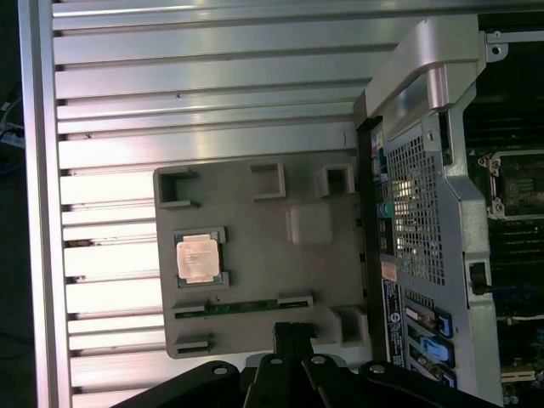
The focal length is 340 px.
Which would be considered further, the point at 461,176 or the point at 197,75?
the point at 197,75

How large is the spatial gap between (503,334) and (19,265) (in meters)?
1.387

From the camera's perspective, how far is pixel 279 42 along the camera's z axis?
383mm

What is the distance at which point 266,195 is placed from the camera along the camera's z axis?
1.085ft

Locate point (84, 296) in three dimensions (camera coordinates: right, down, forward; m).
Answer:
(-0.204, 0.096, 0.367)

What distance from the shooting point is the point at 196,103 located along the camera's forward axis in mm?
379

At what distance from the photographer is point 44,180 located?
1.225 ft

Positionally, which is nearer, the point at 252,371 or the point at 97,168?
the point at 252,371

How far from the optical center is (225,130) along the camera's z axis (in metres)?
0.377

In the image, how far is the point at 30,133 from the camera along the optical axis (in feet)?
1.218

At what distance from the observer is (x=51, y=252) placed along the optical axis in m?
0.366

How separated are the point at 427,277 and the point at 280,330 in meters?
0.161

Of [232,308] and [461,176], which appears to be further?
[232,308]

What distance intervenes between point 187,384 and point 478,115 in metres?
0.398

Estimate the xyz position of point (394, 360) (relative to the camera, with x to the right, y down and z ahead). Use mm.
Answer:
(132, 161, 354)

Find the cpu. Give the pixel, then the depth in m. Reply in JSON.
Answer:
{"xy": [200, 256], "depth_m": 0.350}

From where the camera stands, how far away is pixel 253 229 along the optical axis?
367 millimetres

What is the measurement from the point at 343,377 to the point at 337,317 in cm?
24.6
